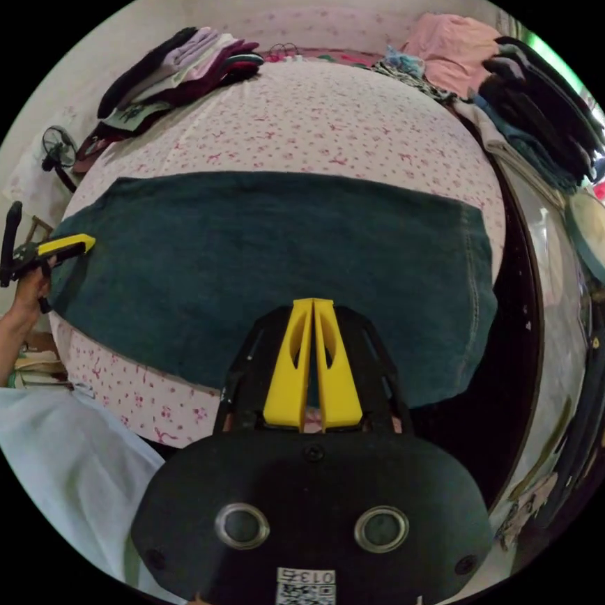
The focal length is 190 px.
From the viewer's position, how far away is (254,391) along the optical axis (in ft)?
0.223

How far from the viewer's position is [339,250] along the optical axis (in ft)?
0.653

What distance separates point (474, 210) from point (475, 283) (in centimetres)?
11.1

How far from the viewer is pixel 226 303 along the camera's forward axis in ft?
0.633

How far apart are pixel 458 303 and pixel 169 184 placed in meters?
0.414

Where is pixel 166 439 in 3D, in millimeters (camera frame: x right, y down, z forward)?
(-162, 160, 164)

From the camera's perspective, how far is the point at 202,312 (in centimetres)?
19.1

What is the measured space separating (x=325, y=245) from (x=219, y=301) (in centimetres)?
12.6

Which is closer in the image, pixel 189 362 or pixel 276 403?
pixel 276 403

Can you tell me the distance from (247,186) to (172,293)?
160mm

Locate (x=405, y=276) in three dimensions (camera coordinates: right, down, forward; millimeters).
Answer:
(106, -27, 184)

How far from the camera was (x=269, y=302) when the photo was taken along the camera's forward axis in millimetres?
192

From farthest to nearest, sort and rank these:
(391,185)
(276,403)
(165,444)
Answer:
(391,185) > (165,444) > (276,403)

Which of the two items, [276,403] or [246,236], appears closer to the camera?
[276,403]

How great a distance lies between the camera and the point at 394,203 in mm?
201

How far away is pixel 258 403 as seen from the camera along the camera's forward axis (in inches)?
2.50

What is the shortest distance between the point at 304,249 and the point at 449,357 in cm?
19.4

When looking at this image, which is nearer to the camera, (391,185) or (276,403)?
(276,403)

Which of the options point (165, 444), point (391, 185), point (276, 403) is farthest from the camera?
point (391, 185)

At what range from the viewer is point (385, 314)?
18.0 cm

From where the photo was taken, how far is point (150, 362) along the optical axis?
17.8cm

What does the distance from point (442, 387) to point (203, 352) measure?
25.0cm

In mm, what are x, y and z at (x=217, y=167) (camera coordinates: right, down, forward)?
(-138, -214, 252)
